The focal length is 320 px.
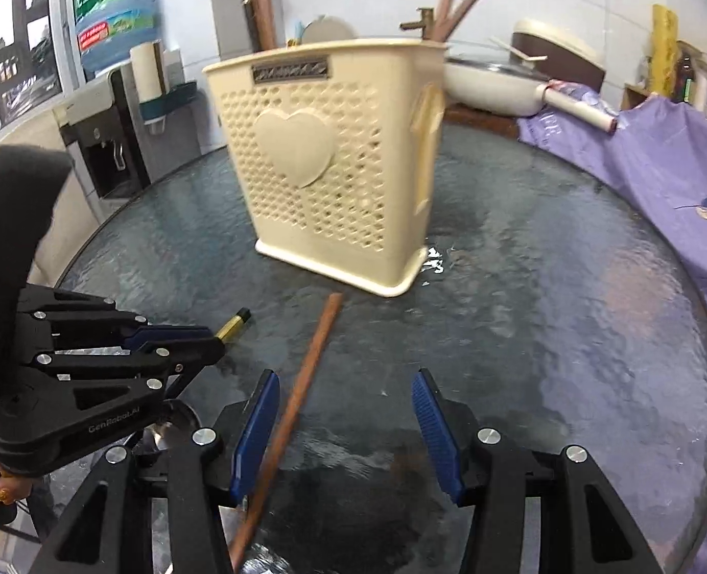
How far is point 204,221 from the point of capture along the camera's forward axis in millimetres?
309

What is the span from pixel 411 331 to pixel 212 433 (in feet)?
0.464

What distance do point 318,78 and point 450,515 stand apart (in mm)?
216

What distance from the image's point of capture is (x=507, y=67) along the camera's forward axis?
52.4 cm

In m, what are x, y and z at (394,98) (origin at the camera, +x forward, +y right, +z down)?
(0.120, 0.019, -0.083)

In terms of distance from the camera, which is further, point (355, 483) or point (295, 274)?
point (295, 274)

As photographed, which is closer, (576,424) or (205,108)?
(576,424)

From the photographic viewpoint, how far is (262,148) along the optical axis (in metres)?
0.177

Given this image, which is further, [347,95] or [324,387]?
[324,387]

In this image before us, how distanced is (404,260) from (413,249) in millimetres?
15

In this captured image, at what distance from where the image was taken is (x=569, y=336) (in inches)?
7.05

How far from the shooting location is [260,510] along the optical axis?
0.117 meters

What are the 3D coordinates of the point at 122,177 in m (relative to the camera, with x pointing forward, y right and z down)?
(0.753, -0.724, -0.353)

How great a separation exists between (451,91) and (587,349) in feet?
2.272

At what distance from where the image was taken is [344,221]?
0.622ft

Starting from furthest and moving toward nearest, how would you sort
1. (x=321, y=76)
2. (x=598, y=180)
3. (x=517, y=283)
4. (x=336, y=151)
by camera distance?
1. (x=598, y=180)
2. (x=517, y=283)
3. (x=336, y=151)
4. (x=321, y=76)

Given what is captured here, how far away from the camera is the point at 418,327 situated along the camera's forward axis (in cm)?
19.5

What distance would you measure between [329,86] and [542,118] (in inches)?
26.94

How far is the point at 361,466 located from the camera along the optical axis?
0.135 metres

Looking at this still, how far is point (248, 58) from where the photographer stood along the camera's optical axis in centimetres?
13.3

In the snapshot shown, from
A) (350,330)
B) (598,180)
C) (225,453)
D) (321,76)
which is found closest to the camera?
(225,453)

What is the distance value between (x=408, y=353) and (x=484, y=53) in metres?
1.116

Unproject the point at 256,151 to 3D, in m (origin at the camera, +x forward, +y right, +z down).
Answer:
(0.182, -0.061, -0.087)
